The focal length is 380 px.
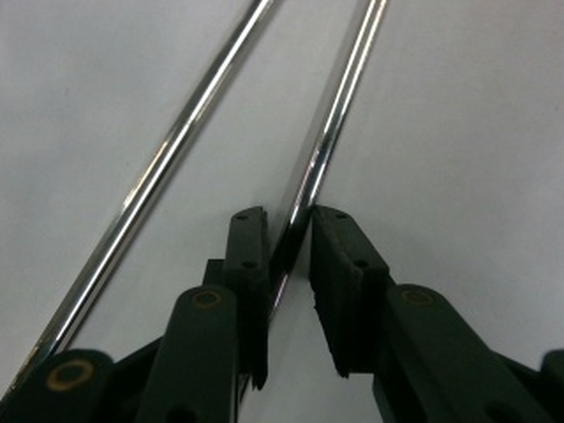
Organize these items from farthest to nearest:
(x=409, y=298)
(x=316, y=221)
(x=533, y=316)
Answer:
(x=533, y=316) → (x=316, y=221) → (x=409, y=298)

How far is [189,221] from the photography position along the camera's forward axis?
0.107 m

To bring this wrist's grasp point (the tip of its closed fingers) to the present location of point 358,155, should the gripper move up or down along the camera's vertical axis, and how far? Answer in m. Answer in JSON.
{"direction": "up", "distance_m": 0.023}

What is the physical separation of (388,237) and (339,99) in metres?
0.041

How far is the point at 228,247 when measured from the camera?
0.078m

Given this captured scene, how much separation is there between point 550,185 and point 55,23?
142mm

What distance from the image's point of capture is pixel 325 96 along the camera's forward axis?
103mm

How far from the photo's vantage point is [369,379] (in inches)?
4.61

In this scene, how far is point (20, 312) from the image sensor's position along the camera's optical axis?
4.27 inches

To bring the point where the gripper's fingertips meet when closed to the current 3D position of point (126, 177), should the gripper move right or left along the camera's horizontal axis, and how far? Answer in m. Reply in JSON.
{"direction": "left", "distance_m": 0.046}

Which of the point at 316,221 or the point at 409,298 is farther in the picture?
the point at 316,221

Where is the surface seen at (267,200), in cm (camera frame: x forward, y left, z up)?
(10.7, 0.4, 0.3)

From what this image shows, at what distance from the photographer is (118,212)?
10.5cm

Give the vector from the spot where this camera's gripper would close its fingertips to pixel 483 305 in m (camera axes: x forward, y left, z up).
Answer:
(0.001, -0.057, -0.020)

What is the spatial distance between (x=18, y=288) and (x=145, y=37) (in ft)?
0.265

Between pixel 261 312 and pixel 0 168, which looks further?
pixel 0 168

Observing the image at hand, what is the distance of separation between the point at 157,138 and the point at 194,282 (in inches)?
1.67

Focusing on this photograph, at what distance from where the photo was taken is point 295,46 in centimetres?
10.1

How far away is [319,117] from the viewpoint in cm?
10.4

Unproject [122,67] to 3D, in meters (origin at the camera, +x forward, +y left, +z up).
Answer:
(0.100, 0.043, 0.039)

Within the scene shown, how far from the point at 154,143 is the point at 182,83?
0.059 ft

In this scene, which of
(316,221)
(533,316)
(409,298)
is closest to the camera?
(409,298)

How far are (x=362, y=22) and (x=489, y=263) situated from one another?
0.249 ft

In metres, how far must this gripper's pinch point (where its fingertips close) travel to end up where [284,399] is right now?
0.050

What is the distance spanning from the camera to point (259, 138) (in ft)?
0.342

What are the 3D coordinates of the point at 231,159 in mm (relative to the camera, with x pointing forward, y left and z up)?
(105, 14, 14)

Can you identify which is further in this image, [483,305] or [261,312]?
[483,305]
